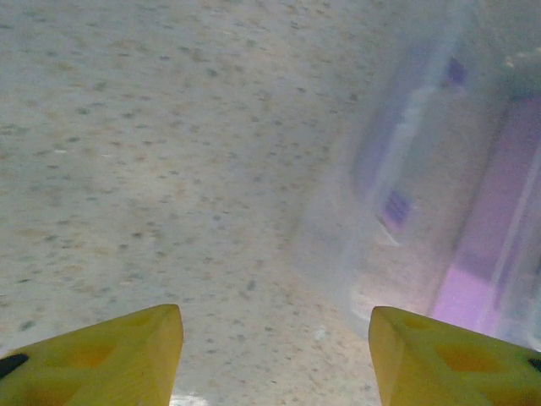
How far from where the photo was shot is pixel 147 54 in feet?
0.43

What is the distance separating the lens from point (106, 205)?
130mm

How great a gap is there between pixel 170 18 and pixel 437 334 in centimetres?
14.6

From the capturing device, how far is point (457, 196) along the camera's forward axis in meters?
0.27

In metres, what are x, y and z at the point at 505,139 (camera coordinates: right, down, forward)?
(0.215, -0.057, 0.297)

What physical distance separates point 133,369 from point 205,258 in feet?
0.30

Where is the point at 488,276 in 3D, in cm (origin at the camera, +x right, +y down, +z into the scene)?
(16.6, 5.6, 24.9)

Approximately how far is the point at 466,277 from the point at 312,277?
0.15m

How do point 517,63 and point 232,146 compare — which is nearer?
point 232,146

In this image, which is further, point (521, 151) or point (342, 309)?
point (521, 151)

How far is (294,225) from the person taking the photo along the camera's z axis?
0.599ft

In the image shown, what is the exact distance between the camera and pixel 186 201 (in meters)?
0.15

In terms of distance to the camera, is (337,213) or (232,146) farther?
(337,213)

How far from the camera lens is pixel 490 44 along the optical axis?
0.897 ft

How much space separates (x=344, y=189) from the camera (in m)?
0.20

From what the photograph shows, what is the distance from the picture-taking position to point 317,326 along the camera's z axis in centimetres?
20.1

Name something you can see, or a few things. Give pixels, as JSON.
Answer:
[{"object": "blurred clear lid", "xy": [372, 211]}]

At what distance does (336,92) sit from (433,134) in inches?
3.95
